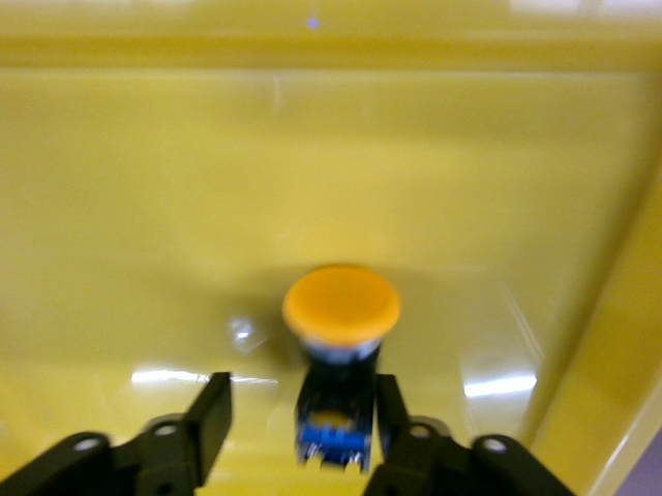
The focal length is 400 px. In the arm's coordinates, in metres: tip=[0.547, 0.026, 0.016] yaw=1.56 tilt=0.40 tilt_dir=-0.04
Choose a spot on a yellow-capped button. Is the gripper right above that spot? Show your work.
Yellow-capped button: pixel (341, 305)
Going straight down, the gripper lands at: (307, 395)
Gap right in the picture ≈ 0.013 m
Gap up in the picture ≈ 0.047 m
Picture right, in the arm's axes = (cos(yaw), sin(yaw)) = (cos(1.56), sin(1.56)) = (0.011, 1.000)
Picture up, in the arm's axes = (-sin(yaw), cos(yaw)) = (-1.000, 0.011)
Move = gap right × picture right + gap up × picture up = 0.013 × (0.011, 1.000) + 0.047 × (-1.000, 0.011) = (-0.047, 0.014) m
Target = tip + move = (0.547, 0.026) + (-0.047, 0.014) = (0.500, 0.040) m
Distance to move = √((-0.047)² + 0.014²) = 0.049 m
Lined up (within 0.02 m)? 0.049 ≥ 0.02, so no
